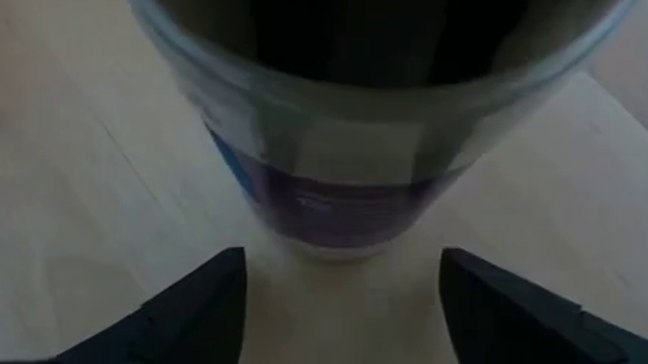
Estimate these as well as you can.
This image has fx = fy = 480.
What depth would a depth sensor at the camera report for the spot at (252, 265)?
4.7 inches

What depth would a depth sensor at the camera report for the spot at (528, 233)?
4.8 inches

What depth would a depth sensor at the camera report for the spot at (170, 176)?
4.9 inches

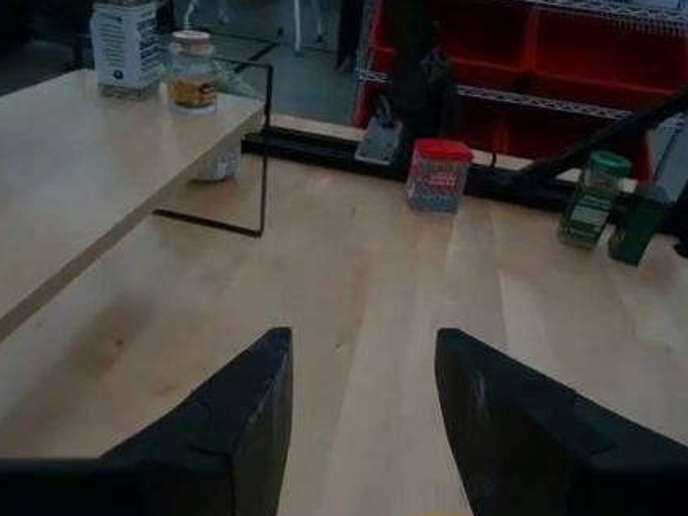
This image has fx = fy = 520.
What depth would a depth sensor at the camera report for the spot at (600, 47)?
75.2 inches

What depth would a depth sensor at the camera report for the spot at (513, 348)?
18.2 inches

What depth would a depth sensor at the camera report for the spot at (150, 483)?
1.4 inches

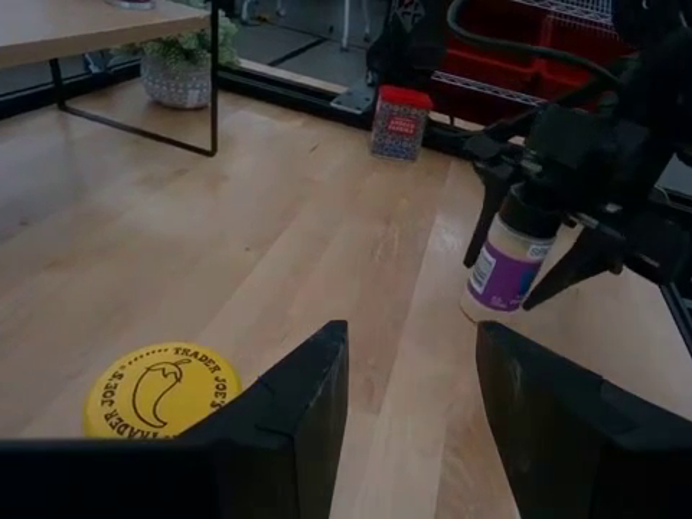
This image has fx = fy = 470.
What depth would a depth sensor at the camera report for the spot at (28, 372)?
10.9 inches

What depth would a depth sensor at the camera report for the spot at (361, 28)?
182.9 inches

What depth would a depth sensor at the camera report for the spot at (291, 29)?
178.6 inches

